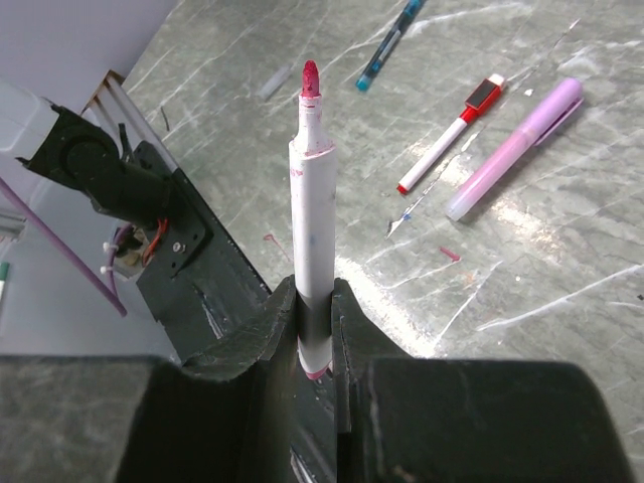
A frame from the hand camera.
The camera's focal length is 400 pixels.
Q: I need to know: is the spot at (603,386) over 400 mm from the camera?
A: nope
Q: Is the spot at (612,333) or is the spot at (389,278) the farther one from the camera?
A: spot at (389,278)
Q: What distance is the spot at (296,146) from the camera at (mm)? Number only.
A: 99
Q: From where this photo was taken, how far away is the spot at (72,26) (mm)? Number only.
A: 546
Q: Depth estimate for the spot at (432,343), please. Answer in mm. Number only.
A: 278
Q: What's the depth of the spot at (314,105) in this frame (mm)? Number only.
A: 94
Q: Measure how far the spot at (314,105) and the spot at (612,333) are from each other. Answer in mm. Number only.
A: 232
